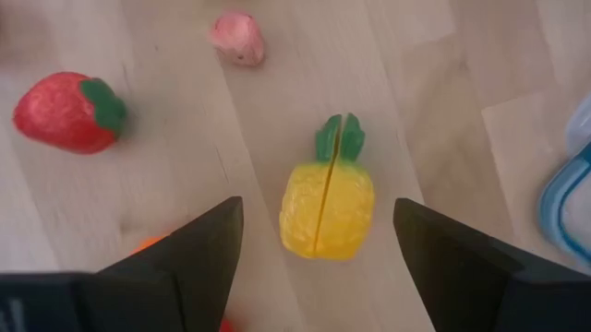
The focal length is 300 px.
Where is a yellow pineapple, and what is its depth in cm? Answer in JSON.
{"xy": [329, 199], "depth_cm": 14.3}
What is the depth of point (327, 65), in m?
0.181
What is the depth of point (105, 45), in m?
0.183
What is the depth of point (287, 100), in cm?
18.2
